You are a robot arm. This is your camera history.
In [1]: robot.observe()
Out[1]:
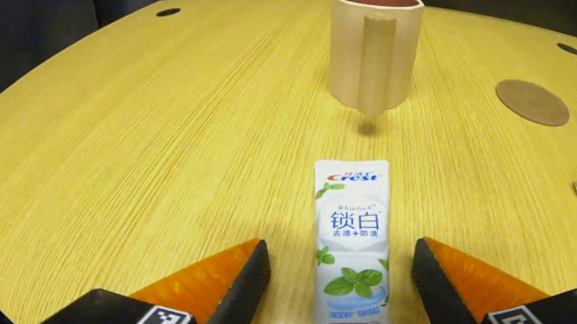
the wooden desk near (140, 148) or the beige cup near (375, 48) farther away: the wooden desk
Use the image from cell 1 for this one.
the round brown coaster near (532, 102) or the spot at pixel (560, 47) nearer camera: the round brown coaster near (532, 102)
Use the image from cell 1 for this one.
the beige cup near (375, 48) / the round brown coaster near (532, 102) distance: 0.200 m
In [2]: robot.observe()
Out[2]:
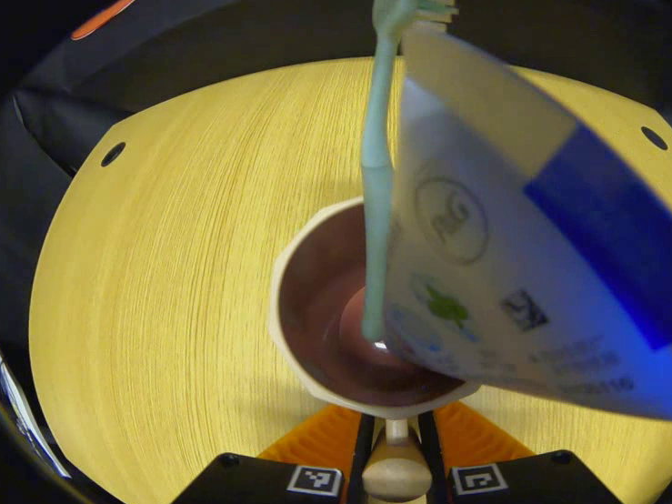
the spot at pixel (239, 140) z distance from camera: 0.258 m
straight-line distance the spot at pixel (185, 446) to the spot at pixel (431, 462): 0.191 m
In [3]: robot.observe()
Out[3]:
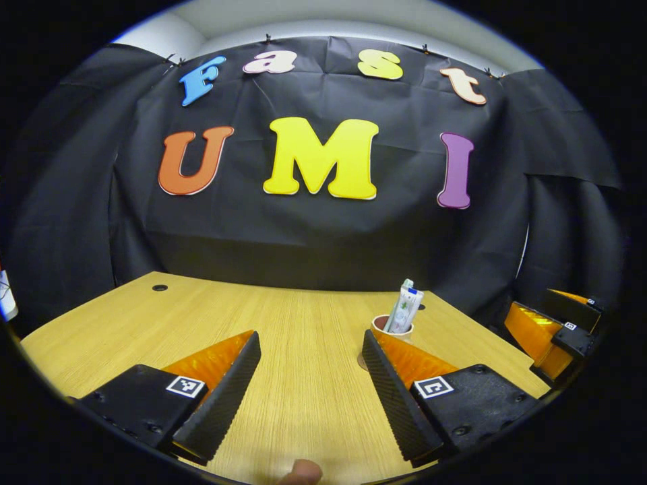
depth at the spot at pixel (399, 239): 0.694 m
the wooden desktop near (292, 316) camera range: 0.519 m
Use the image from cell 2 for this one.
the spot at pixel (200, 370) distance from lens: 0.170 m
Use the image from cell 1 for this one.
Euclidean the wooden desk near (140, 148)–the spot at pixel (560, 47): 0.639 m
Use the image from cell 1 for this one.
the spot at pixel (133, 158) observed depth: 0.215 m
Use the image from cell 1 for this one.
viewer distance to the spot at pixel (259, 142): 0.220 m
